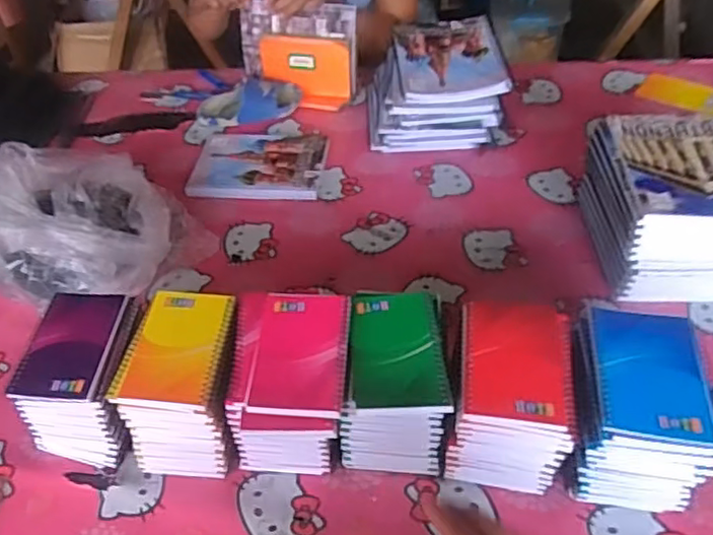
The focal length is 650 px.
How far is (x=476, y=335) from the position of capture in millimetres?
611

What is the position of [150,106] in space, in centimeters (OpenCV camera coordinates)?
(-38.4, -30.0, 117.7)

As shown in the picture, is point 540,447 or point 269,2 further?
point 269,2

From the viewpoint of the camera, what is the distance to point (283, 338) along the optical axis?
0.592m

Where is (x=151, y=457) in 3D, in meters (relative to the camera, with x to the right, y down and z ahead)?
(-0.204, 0.189, 0.618)

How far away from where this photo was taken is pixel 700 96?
114.8 cm

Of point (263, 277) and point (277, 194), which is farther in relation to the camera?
point (277, 194)

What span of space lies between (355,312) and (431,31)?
2.122 feet

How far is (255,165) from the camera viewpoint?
1002 mm

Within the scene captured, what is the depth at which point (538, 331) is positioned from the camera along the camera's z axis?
610mm

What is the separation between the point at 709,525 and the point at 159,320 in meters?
0.528

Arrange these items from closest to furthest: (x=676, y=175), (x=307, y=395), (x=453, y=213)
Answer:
(x=307, y=395), (x=676, y=175), (x=453, y=213)

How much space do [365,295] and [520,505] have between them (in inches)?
9.44

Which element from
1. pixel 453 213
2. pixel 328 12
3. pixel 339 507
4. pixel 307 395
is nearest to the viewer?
pixel 307 395

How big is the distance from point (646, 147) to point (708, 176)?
75 millimetres

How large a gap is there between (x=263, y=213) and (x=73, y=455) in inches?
17.61

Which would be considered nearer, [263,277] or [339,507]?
[339,507]

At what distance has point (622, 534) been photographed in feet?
1.954

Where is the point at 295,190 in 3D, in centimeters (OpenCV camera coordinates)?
(-9.3, -11.5, 96.9)

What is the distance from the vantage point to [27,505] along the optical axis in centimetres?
60.2

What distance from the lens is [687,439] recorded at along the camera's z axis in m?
0.539

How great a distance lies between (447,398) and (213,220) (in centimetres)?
49.3

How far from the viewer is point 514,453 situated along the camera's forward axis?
0.581 m
